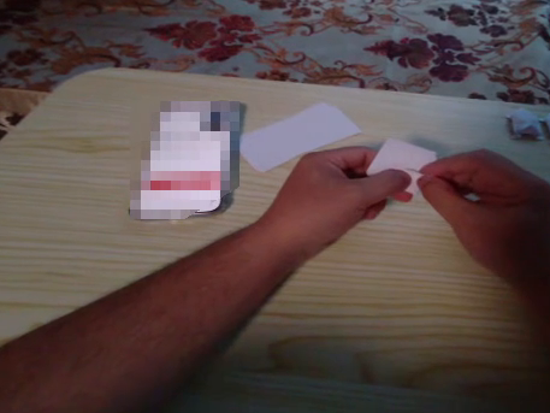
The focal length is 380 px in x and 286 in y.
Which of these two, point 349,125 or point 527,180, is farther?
point 349,125

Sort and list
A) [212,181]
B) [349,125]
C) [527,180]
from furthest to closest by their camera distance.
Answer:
[349,125] > [212,181] > [527,180]

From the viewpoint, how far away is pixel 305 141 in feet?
1.26

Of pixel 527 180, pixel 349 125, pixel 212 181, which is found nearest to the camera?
pixel 527 180

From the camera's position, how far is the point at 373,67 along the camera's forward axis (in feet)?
2.21

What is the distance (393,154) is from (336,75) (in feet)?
1.56

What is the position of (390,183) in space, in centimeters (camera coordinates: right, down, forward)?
(8.0, -2.0, 26.5)

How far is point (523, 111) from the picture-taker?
0.36 meters

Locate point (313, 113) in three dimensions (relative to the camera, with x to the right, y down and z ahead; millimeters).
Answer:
(39, -130, 397)

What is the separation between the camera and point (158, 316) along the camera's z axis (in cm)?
25.7

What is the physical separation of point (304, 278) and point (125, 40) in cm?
76.0

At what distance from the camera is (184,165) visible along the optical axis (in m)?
0.40

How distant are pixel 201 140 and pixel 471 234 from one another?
0.27 meters

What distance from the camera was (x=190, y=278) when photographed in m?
0.26

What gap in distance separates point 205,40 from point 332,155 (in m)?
0.65

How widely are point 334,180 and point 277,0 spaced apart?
83.9 cm

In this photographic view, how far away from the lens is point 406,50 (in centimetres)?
69.8

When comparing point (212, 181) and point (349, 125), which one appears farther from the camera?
point (349, 125)

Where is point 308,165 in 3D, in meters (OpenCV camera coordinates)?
(0.024, -0.038, 0.281)

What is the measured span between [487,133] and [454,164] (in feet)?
0.55

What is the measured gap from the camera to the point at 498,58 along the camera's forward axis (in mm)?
662

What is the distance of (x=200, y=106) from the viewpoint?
377 mm
